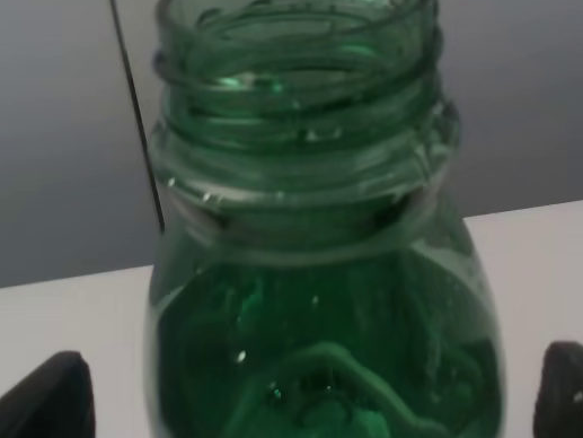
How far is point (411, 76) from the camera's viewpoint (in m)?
0.518

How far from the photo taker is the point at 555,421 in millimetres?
107

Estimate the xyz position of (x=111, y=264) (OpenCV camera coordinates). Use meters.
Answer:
(-0.151, 0.038, 0.573)

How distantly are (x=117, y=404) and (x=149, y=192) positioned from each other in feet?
0.800

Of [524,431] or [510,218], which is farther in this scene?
[510,218]

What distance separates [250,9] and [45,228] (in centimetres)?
23.7

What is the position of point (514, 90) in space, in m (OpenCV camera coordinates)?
(0.172, -0.099, 0.530)

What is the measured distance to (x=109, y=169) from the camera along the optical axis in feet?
1.715

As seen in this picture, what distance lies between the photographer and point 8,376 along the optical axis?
0.339 m

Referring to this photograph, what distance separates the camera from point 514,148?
561 millimetres

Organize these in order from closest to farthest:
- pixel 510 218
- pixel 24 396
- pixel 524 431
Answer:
1. pixel 24 396
2. pixel 524 431
3. pixel 510 218

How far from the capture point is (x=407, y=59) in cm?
51.0

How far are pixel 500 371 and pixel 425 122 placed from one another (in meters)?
0.260

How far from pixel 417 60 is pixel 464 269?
19.0 cm

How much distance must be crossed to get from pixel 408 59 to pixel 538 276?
0.669ft

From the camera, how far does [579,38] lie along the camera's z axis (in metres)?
0.509

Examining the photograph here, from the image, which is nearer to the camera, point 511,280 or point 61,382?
point 61,382

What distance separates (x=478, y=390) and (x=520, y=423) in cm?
2.4

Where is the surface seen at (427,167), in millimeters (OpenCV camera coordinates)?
(107, -40, 537)

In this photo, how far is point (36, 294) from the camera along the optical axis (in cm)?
39.2

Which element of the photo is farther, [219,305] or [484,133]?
[484,133]

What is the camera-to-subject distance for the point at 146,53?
1.564 ft

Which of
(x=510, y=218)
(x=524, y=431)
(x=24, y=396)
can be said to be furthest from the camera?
(x=510, y=218)
